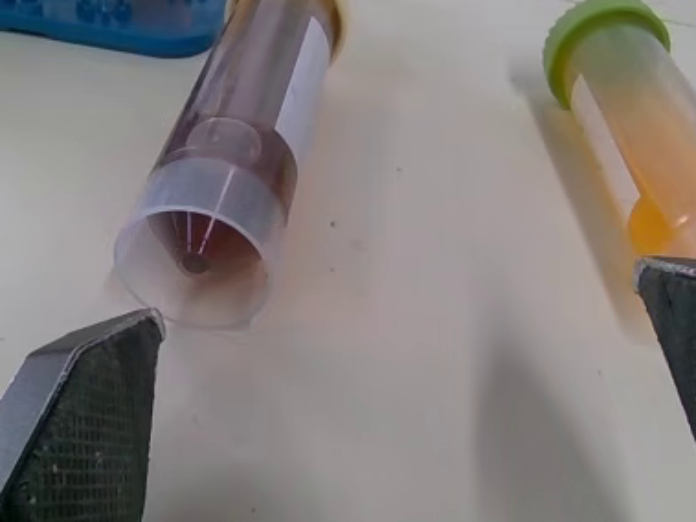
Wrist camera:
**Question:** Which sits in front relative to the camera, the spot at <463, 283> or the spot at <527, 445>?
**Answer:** The spot at <527, 445>

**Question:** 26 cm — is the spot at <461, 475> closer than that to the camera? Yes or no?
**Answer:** Yes

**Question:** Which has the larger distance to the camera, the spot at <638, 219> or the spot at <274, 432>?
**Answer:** The spot at <638, 219>

